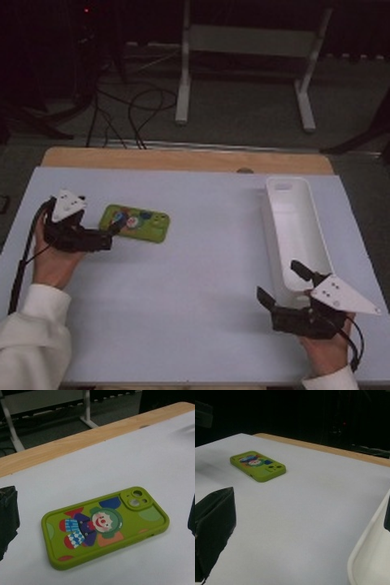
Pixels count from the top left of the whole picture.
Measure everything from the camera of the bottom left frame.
The distance of pixel 113,406 from the phone at 105,525 is about 89.8 inches.
The distance of pixel 139,569 from pixel 192,430 is about 14.0 inches.
The distance of pixel 116,525 from pixel 124,413 is about 82.2 inches.
